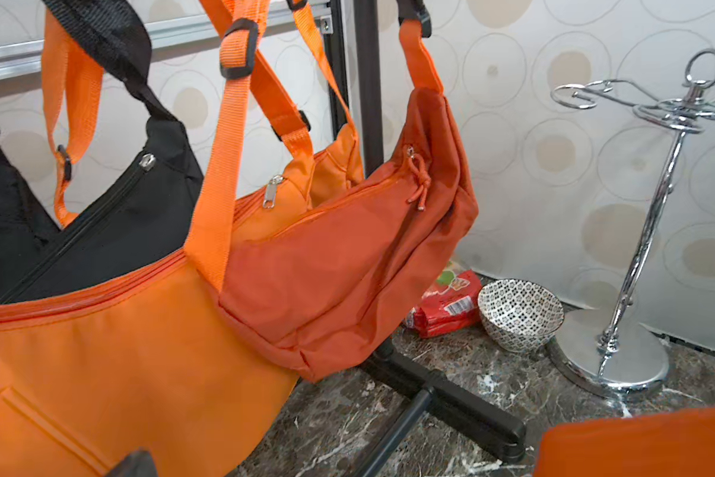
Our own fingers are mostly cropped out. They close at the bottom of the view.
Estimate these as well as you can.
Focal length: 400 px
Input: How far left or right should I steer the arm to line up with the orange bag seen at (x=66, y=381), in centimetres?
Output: 14.8 cm to the left, roughly.
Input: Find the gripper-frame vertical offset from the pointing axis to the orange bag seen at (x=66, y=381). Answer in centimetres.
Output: The gripper should go 6.4 cm down.
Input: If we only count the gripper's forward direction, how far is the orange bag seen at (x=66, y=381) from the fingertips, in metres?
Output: Still 0.093 m.
